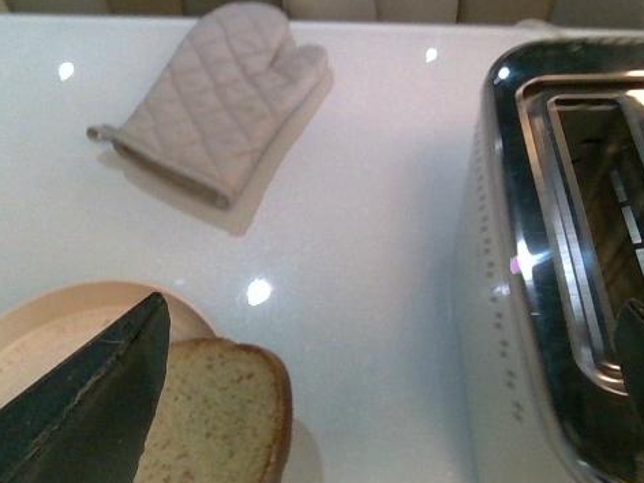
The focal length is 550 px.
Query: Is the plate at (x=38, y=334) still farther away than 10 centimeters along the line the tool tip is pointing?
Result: yes
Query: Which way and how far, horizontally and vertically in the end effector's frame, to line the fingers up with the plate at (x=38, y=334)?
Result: left by 23 centimeters, then down by 21 centimeters
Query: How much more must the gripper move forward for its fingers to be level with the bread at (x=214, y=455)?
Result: 11 centimeters
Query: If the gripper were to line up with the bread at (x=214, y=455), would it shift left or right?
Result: left
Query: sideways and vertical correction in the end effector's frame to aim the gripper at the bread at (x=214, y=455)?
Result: left by 8 centimeters, then down by 21 centimeters
